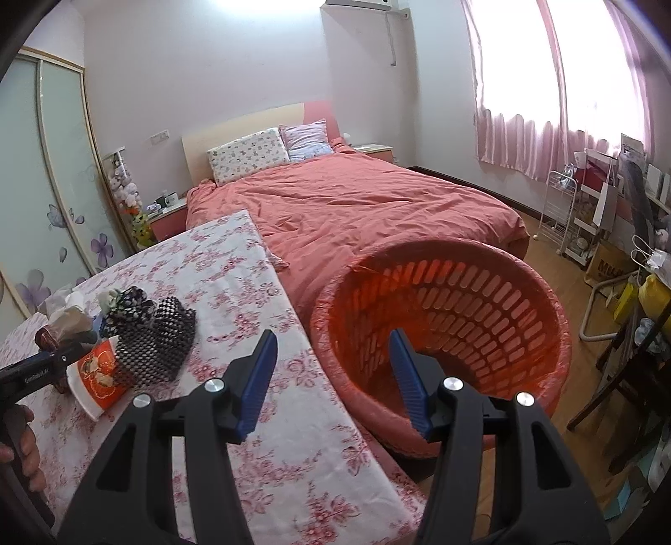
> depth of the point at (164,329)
Close to 220 millimetres.
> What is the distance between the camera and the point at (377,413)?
Around 165 millimetres.
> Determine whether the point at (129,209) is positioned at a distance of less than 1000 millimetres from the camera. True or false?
false
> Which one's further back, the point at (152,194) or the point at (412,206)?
It would be the point at (152,194).
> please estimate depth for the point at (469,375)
Roughly 383 millimetres.
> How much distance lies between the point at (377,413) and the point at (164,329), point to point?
My estimate is 218 millimetres.
